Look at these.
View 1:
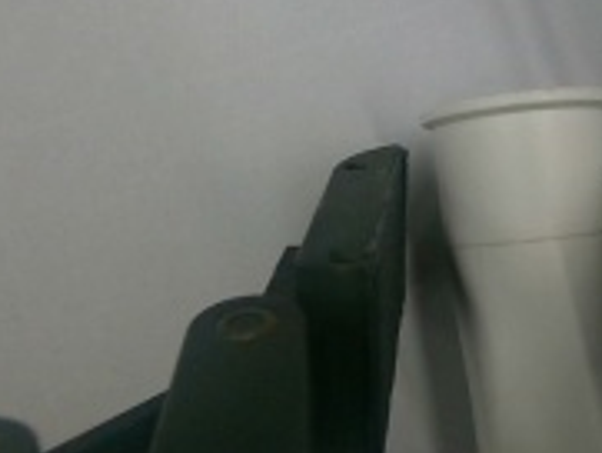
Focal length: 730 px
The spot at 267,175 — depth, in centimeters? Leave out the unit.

11.4

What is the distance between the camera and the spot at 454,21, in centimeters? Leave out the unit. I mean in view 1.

11.0

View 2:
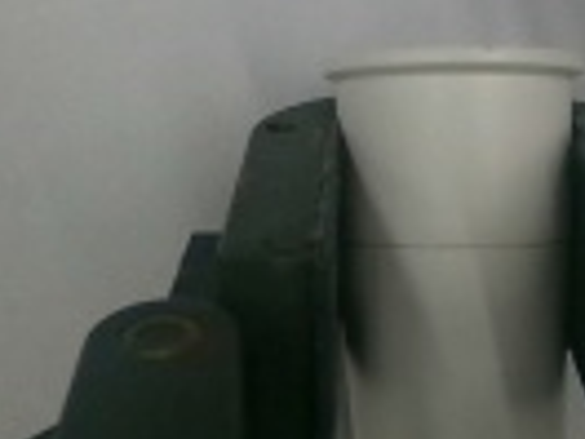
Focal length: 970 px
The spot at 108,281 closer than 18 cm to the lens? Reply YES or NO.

YES

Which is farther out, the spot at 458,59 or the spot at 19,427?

spot at 19,427

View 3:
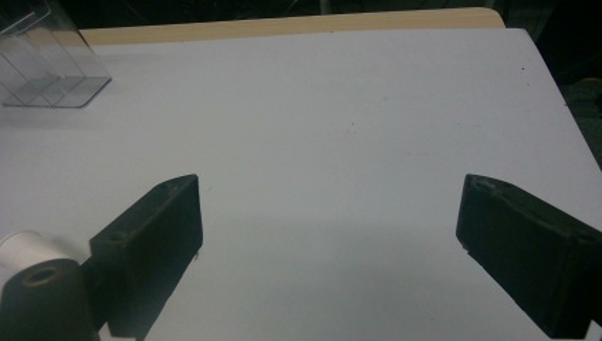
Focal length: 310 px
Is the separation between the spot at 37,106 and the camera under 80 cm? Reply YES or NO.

YES

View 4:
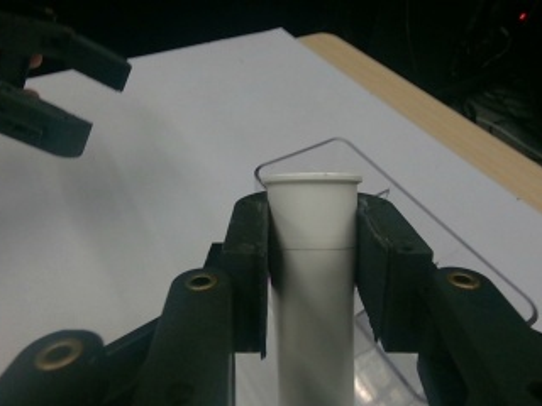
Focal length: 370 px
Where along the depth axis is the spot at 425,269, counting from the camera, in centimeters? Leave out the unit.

7.0

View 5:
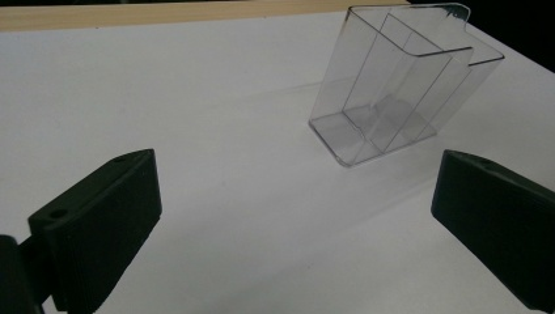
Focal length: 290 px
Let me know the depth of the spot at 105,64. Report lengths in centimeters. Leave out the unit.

25.9

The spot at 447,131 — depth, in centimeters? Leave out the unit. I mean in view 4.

42.9

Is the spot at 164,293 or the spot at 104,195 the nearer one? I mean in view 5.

spot at 104,195

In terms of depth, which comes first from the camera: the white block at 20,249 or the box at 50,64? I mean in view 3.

white block

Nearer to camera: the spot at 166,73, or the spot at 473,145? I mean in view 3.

spot at 473,145

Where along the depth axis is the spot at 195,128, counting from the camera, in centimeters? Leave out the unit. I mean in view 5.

22.9

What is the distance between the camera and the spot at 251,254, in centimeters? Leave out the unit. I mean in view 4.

6.9

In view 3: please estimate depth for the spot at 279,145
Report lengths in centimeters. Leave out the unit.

25.7

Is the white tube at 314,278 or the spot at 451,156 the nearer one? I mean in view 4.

white tube at 314,278

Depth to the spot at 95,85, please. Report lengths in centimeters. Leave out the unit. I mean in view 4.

41.5

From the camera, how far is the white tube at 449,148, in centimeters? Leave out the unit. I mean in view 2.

7.7

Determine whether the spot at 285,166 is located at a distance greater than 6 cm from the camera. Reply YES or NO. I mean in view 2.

YES

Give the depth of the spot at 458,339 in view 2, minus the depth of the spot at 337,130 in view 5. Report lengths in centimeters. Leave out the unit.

-15.7

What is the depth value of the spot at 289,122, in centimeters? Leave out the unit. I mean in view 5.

25.6

